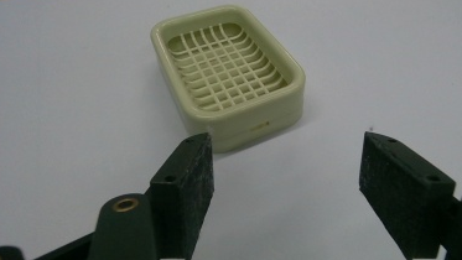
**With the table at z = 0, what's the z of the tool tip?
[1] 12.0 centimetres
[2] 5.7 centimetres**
[2]

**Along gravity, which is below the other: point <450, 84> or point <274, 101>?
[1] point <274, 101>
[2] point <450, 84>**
[2]

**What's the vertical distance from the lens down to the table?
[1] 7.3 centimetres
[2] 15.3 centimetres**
[2]

